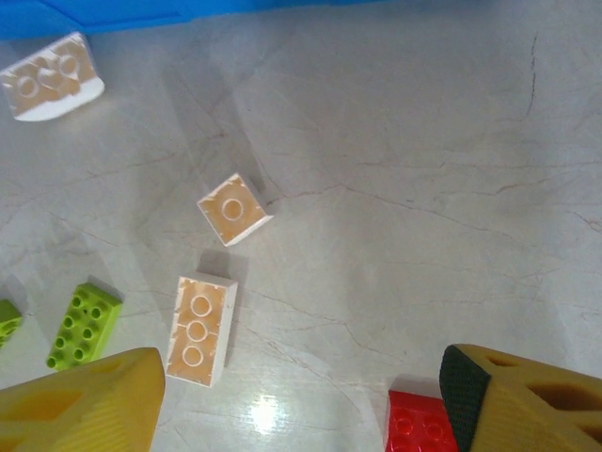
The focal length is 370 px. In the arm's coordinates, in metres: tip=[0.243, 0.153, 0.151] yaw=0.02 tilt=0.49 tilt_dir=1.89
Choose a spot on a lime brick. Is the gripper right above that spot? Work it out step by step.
Lime brick: pixel (92, 311)
Going straight down, the gripper lands at: (335, 284)
Offset right in the picture: about -0.161 m
Offset up in the picture: about -0.019 m
Picture right, in the arm's axes = (cos(yaw), sin(yaw)) = (cos(0.02), sin(0.02)) = (1.000, 0.020)
Picture up, in the arm's axes = (-sin(yaw), cos(yaw)) = (-0.020, 1.000)
Move = offset right * picture right + offset up * picture up = -0.161 * (1.000, 0.020) + (-0.019) * (-0.020, 1.000) = (-0.161, -0.022) m
Target = tip + move = (0.243, 0.153) + (-0.161, -0.022) = (0.082, 0.131) m
Distance to move = sqrt((-0.161)^2 + (-0.022)^2) = 0.162 m
Lined up (within 0.02 m)? 0.162 >= 0.02, so no
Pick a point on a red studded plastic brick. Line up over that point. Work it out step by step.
Red studded plastic brick: pixel (419, 424)
Going straight down, the gripper lands at: (335, 284)
Offset right in the picture: about 0.047 m
Offset up in the picture: about -0.077 m
Picture right, in the arm's axes = (cos(yaw), sin(yaw)) = (cos(0.02), sin(0.02)) = (1.000, 0.020)
Picture up, in the arm's axes = (-sin(yaw), cos(yaw)) = (-0.020, 1.000)
Move = offset right * picture right + offset up * picture up = 0.047 * (1.000, 0.020) + (-0.077) * (-0.020, 1.000) = (0.049, -0.076) m
Target = tip + move = (0.243, 0.153) + (0.049, -0.076) = (0.292, 0.077) m
Distance to move = sqrt(0.049^2 + (-0.076)^2) = 0.090 m
Lined up before the move (within 0.02 m)? 0.090 >= 0.02, so no
